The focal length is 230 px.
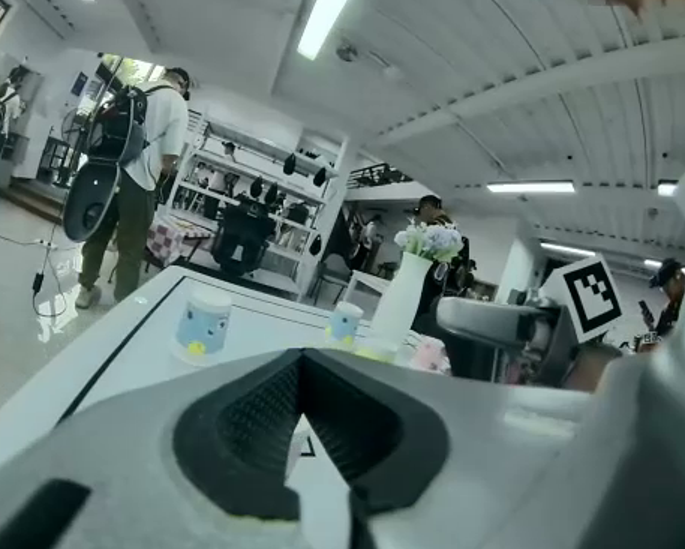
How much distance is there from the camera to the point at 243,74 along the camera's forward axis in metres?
2.28

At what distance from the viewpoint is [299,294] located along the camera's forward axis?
3.04 metres

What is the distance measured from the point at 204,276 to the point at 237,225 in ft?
5.53

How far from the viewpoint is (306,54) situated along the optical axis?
4.795ft

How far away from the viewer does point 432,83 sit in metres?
1.86

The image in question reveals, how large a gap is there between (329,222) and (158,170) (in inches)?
99.92

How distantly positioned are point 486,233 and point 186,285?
5.46m

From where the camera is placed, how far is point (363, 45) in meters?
1.57

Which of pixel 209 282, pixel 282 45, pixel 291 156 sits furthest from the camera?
pixel 291 156

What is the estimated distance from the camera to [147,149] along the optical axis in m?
0.83

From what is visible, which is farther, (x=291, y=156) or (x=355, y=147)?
(x=355, y=147)

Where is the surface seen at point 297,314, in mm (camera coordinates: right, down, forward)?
(-108, 100, 551)

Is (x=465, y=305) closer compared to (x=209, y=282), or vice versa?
(x=465, y=305)

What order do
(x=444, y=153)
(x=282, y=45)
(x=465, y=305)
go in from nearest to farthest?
(x=465, y=305), (x=282, y=45), (x=444, y=153)

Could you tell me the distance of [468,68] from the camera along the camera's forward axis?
4.890 feet

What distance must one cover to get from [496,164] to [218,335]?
158.86 inches

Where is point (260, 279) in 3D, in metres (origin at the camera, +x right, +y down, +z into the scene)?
(-1.035, 0.084, 2.750)

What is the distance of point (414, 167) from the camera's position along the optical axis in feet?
12.82

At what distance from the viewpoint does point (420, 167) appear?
395.3 cm

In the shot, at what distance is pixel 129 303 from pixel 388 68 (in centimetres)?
239.0

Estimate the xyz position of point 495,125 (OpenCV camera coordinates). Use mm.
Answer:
(1888, -1643, 2140)

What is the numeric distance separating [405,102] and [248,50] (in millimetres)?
2082
